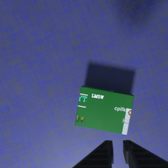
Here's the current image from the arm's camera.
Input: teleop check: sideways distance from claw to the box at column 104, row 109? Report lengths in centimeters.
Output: left by 1.2 cm
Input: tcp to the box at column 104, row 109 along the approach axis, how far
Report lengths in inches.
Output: around 3.7 in
